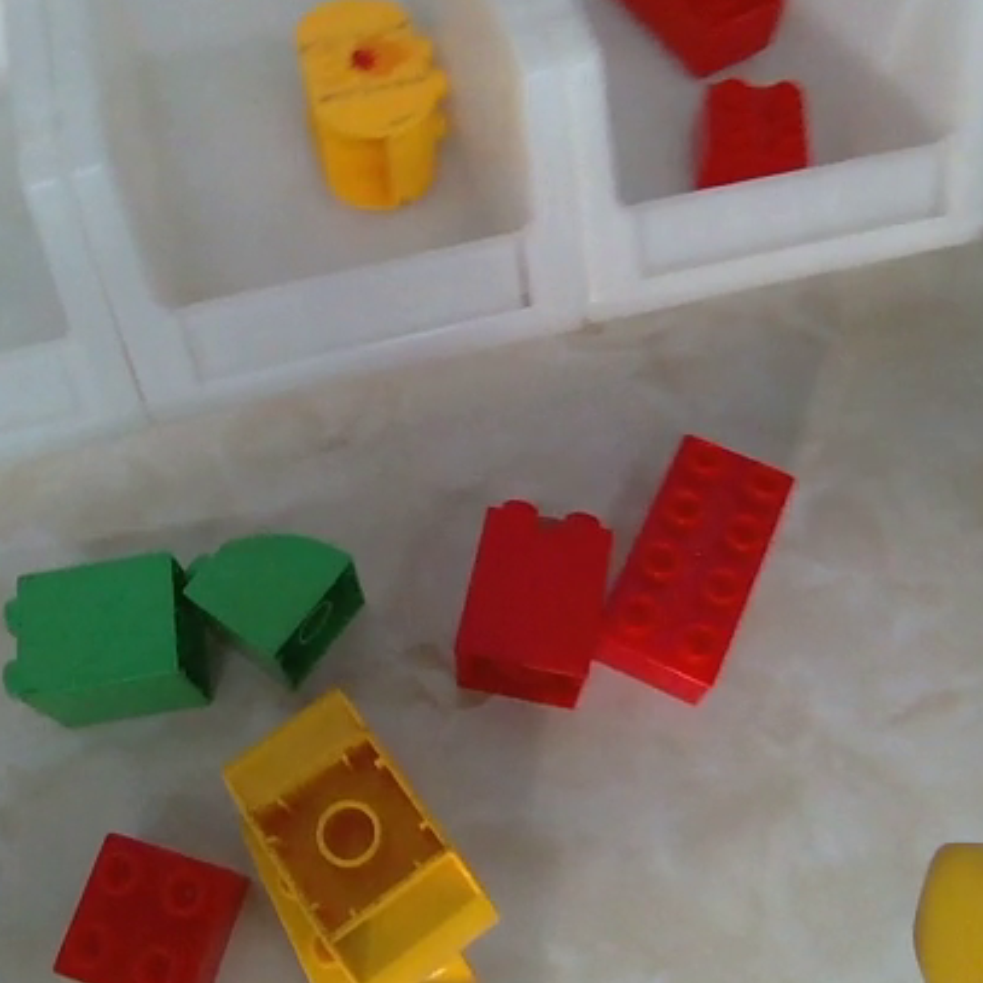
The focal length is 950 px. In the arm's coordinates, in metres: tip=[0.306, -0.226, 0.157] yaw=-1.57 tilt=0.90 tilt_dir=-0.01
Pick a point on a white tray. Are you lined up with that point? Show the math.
White tray: pixel (356, 341)
Spot straight below the gripper: (434, 939)
Gap right in the image ≈ -0.022 m
Gap up in the image ≈ 0.145 m
Image right, in the arm's axes = (cos(yaw), sin(yaw)) = (cos(-1.57), sin(-1.57)) = (0.001, -1.000)
Image up, in the arm's axes = (-sin(yaw), cos(yaw)) = (1.000, 0.001)
Move = gap right * image right + gap up * image up = -0.022 * (0.001, -1.000) + 0.145 * (1.000, 0.001) = (0.145, 0.022) m
New position = tip + move = (0.306, -0.226) + (0.145, 0.022) = (0.451, -0.204) m
Distance to move = sqrt(0.145^2 + 0.022^2) = 0.147 m
Lined up (within 0.02 m)? 0.147 >= 0.02, so no
